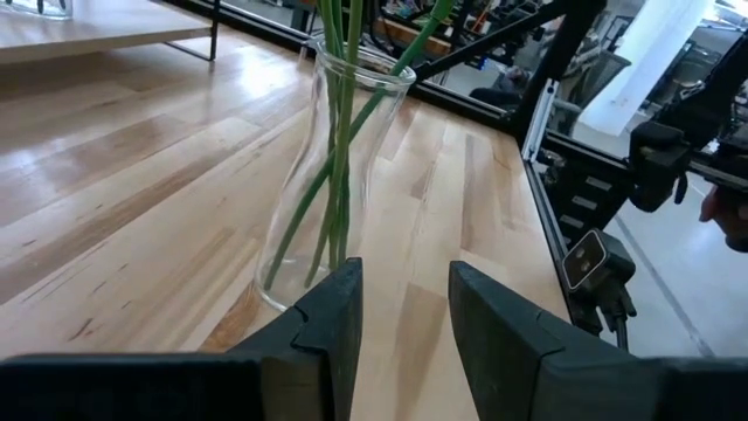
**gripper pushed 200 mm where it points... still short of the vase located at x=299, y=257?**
no

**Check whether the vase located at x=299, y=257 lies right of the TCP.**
no

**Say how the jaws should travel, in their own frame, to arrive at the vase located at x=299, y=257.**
53 mm to the left, 40 mm down, 93 mm forward

